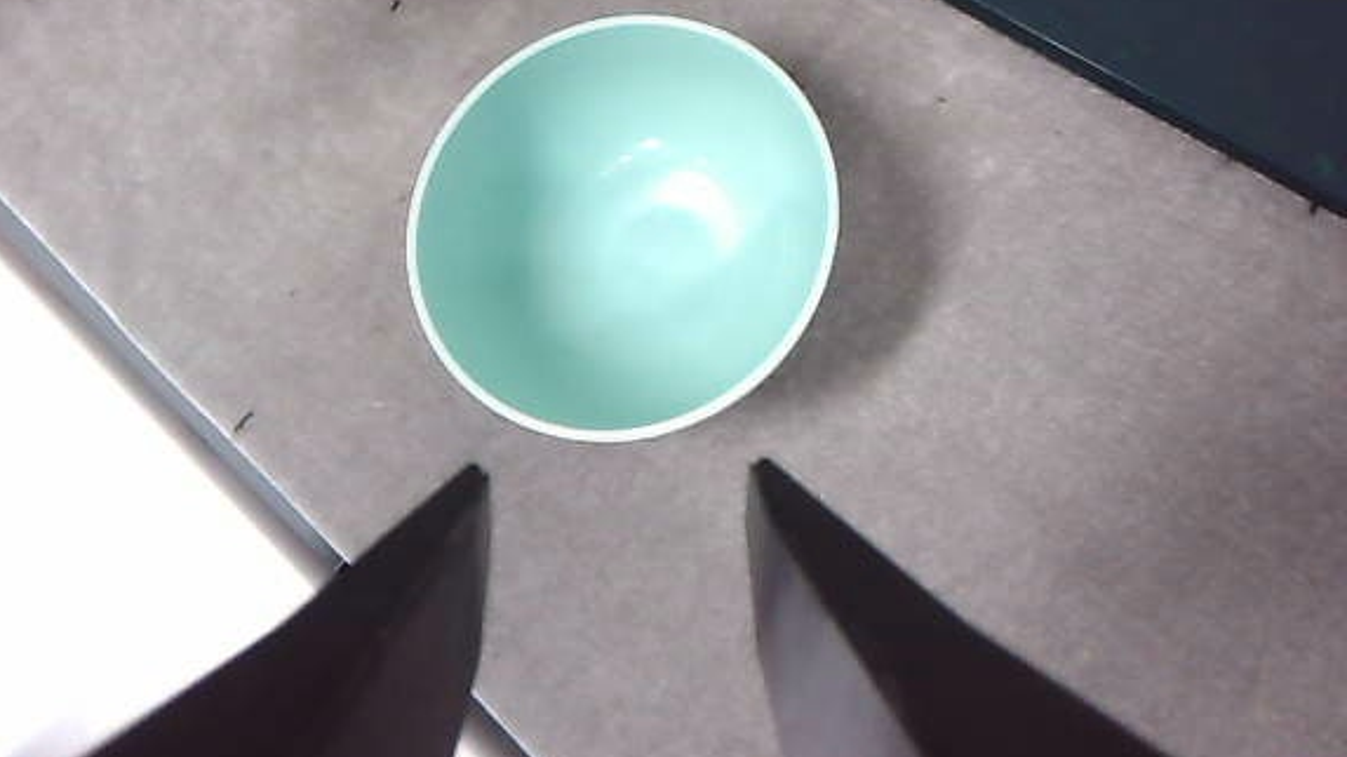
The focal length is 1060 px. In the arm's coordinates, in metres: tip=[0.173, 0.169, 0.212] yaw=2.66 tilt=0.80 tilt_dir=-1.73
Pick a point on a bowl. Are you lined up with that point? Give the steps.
Bowl: at (624, 224)
Where the gripper would land if it went straight down: (824, 596)
Error right in the image ≈ -0.055 m
Error up in the image ≈ 0.114 m
Image right, in the arm's axes = (cos(yaw), sin(yaw)) = (cos(2.66), sin(2.66)) = (-0.886, 0.463)
Image up, in the arm's axes = (-sin(yaw), cos(yaw)) = (-0.463, -0.886)
Move = error right × image right + error up × image up = -0.055 × (-0.886, 0.463) + 0.114 × (-0.463, -0.886) = (-0.004, -0.126) m
New position = tip + move = (0.173, 0.169) + (-0.004, -0.126) = (0.169, 0.043) m
Distance to move = √((-0.004)² + (-0.126)²) = 0.126 m
Lined up (within 0.02 m)? 0.126 ≥ 0.02, so no
